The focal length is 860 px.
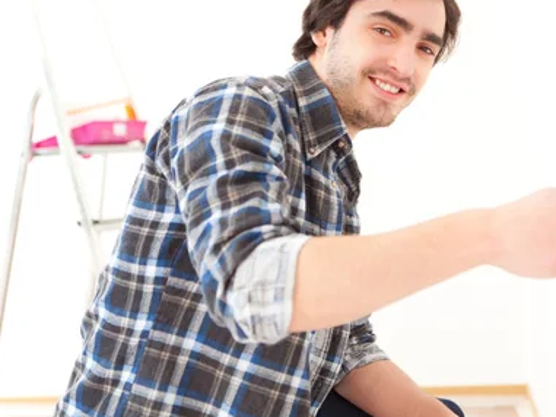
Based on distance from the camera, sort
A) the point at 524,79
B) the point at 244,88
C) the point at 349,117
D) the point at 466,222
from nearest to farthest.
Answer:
1. the point at 466,222
2. the point at 244,88
3. the point at 349,117
4. the point at 524,79

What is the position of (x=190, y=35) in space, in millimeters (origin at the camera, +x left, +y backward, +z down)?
(277, -2695, -547)

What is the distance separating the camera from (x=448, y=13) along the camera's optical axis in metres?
1.49

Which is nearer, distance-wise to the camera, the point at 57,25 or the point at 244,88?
the point at 244,88

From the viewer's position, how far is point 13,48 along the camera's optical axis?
2.76 meters

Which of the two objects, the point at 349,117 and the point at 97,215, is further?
the point at 97,215

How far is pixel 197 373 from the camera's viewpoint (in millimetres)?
1100

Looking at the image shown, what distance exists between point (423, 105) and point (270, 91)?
5.14ft

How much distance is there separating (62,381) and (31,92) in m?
0.94

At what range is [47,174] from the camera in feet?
9.10

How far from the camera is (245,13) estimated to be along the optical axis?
105 inches

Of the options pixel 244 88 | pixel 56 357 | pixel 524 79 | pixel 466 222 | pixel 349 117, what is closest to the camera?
pixel 466 222

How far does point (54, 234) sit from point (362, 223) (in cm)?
100

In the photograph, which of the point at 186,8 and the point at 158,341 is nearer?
the point at 158,341

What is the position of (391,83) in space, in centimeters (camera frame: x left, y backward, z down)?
(-17, -130, -19)

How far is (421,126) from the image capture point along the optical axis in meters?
2.61

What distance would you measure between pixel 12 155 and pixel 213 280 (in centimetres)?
212

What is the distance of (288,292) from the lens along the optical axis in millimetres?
801

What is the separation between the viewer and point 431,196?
2626 millimetres

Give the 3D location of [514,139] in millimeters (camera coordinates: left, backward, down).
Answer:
(-716, -2566, -210)

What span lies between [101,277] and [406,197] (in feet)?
5.22

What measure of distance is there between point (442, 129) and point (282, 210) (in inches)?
71.8

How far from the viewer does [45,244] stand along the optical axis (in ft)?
9.18
